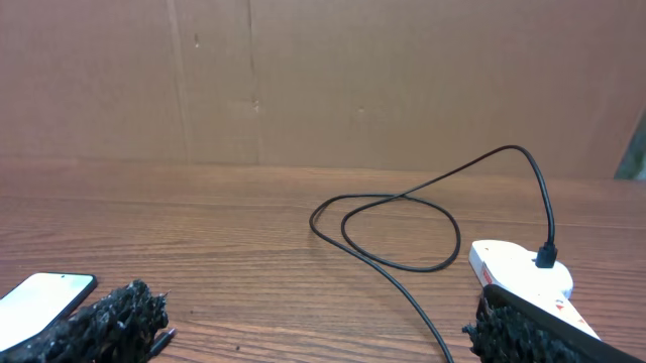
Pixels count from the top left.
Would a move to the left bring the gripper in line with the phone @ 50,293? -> yes
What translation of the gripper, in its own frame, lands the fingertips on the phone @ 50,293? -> 27.3 centimetres to the left, 16.9 centimetres down, 17.7 centimetres forward
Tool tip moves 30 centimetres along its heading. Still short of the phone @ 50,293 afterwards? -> no
